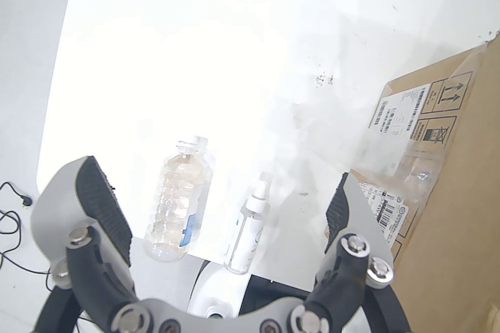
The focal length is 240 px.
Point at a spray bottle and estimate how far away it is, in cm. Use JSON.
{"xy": [249, 231], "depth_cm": 33.3}
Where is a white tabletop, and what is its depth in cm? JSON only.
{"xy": [213, 23], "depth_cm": 33.6}
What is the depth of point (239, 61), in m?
0.340
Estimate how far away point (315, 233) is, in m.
0.361
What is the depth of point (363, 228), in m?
0.101
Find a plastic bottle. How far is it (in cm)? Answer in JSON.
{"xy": [177, 208], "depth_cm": 37.9}
